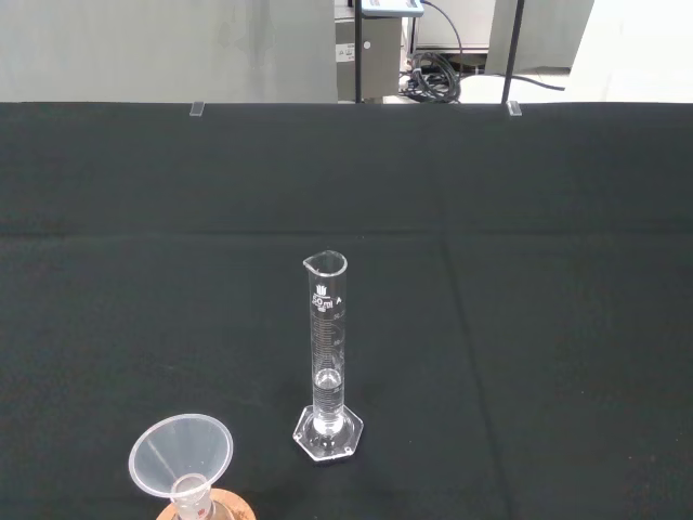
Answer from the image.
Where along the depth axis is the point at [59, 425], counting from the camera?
About 0.584 m.
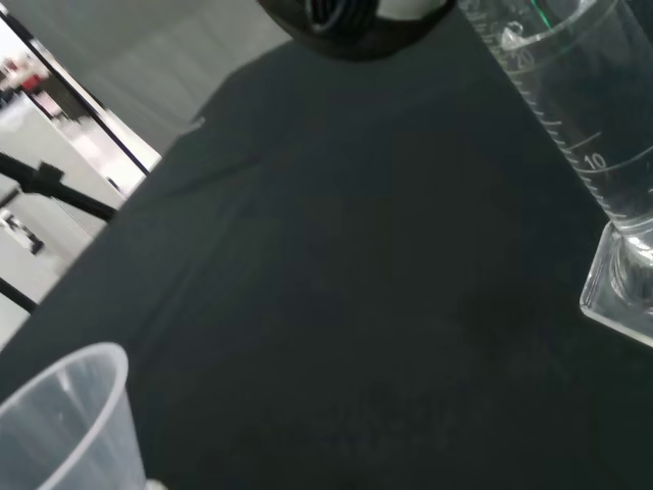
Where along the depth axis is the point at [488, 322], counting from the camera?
About 0.278 m.
